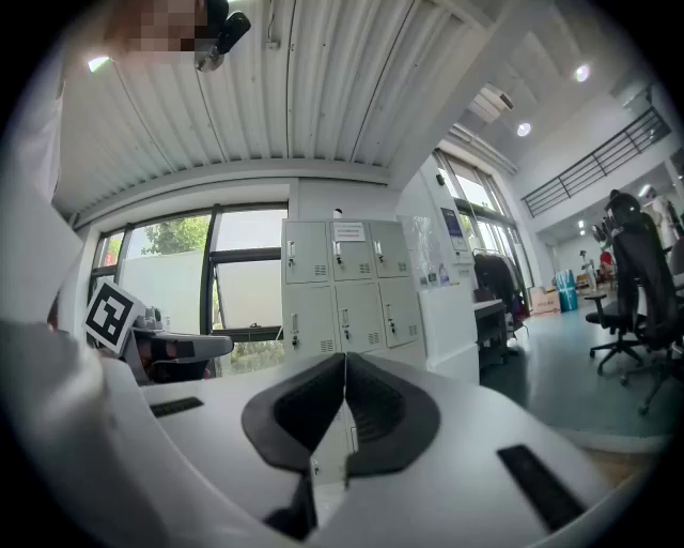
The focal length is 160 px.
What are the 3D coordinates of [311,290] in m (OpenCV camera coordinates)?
(-0.195, 0.099, 0.943)

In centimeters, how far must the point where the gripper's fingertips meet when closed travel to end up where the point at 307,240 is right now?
98.1

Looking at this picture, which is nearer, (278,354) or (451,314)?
(451,314)

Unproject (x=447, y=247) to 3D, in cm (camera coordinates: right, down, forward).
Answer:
(133.2, -33.9, 187.2)

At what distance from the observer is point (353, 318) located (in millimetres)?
952

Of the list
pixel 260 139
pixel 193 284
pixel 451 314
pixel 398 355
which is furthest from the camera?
pixel 193 284

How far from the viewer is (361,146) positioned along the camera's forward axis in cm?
153.7

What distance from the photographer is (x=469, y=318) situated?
108.9 cm

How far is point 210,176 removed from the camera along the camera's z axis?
1.308m

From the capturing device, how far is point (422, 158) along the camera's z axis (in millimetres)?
1431

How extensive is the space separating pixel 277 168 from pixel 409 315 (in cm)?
190.3

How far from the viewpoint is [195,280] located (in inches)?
56.65

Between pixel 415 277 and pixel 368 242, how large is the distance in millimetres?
450

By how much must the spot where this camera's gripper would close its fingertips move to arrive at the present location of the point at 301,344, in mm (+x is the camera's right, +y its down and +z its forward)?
(-232, 342, 744)

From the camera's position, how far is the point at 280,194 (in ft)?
5.589

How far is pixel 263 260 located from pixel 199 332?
3.478 feet

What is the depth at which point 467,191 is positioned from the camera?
302.1 centimetres

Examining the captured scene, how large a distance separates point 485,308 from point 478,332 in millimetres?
313

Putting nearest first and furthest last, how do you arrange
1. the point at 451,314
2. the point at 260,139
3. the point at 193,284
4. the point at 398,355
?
1. the point at 398,355
2. the point at 451,314
3. the point at 260,139
4. the point at 193,284

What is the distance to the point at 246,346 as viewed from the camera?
148.0cm

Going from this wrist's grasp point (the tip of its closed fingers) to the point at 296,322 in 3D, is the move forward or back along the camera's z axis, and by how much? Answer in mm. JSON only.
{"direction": "forward", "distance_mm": 770}

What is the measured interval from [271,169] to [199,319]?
5.756ft

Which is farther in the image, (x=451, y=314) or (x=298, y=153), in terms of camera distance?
(x=298, y=153)

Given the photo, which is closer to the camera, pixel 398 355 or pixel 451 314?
pixel 398 355

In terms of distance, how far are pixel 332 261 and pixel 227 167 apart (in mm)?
1700

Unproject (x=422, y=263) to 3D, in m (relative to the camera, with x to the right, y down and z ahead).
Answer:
(0.630, -0.082, 1.222)

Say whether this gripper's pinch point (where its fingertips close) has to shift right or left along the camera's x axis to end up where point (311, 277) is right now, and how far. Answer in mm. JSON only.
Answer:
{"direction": "left", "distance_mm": 192}
